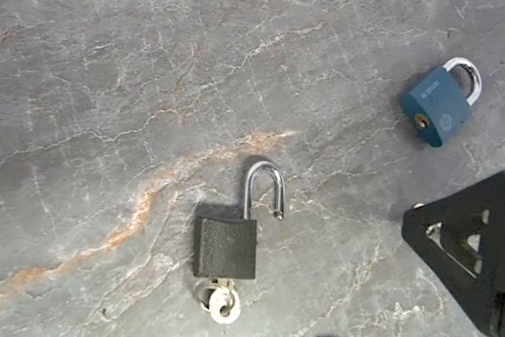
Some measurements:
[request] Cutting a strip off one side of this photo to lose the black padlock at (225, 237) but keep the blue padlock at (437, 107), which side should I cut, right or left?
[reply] Left.
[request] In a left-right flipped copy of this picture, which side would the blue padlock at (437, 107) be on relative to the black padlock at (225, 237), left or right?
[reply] Left.
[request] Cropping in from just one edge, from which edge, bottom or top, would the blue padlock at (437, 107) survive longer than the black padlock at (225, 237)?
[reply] Bottom.
